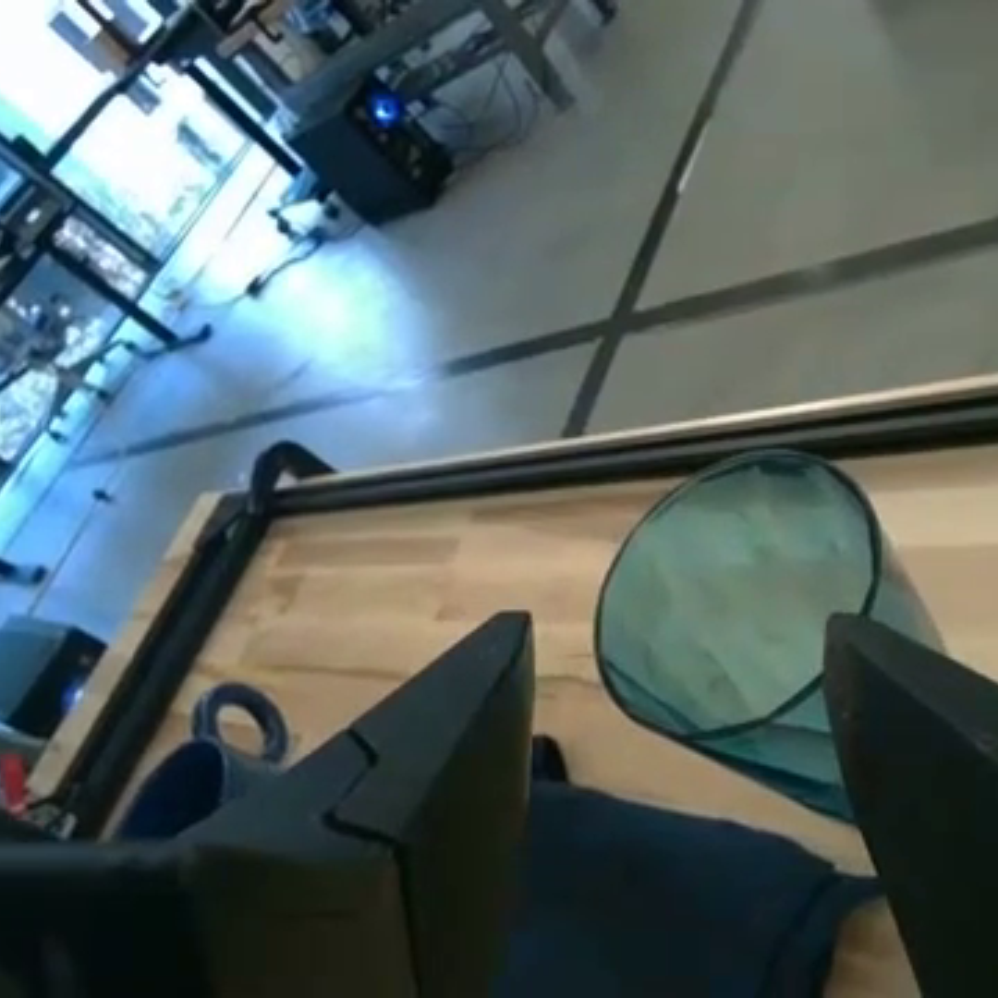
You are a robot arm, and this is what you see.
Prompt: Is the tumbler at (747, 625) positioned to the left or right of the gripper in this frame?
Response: right

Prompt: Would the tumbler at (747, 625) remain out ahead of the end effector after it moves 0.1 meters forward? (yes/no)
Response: yes

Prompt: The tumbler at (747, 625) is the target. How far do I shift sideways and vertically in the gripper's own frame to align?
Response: right: 0.032 meters, then down: 0.088 meters

